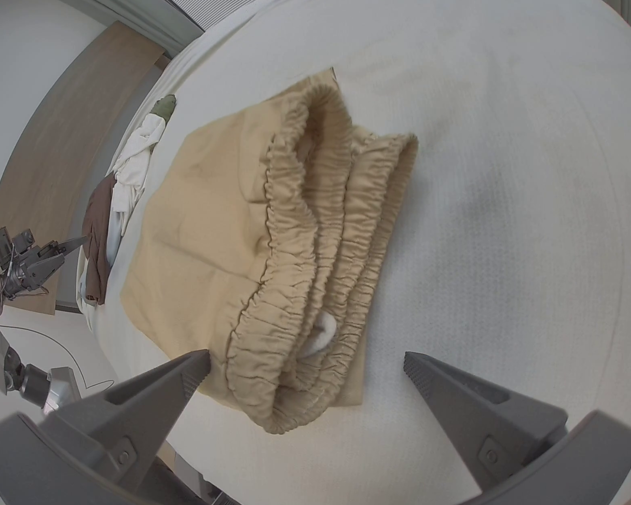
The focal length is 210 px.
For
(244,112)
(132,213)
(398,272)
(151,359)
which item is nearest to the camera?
(398,272)

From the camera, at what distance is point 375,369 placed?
3.91 inches

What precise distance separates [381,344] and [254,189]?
0.347 ft

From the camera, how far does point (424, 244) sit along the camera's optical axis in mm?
102

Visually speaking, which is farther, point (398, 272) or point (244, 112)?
point (244, 112)

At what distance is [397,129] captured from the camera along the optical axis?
0.12m

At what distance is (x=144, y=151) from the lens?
336mm

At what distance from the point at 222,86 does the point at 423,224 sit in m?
0.38

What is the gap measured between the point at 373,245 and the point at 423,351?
0.06m

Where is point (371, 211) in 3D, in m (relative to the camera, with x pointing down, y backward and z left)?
(-0.019, -0.094, -0.026)

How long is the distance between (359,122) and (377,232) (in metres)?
0.09

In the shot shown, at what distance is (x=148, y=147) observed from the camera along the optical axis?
341 mm

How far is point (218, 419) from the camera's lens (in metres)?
0.14

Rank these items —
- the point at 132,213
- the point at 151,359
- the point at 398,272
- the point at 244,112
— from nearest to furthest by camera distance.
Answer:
the point at 398,272 → the point at 244,112 → the point at 151,359 → the point at 132,213

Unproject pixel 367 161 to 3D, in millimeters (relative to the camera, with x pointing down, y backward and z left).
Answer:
(-43, -94, -25)

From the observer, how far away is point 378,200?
9.3 cm

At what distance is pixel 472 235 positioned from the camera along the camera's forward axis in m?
0.09

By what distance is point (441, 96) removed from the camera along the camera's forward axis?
0.11 metres

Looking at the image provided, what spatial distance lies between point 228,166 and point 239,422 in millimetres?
198

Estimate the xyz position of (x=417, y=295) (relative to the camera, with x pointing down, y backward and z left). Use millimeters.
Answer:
(21, -99, -51)

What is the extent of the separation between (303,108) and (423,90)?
0.11m

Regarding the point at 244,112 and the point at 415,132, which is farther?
the point at 244,112

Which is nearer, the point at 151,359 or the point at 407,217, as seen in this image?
the point at 407,217
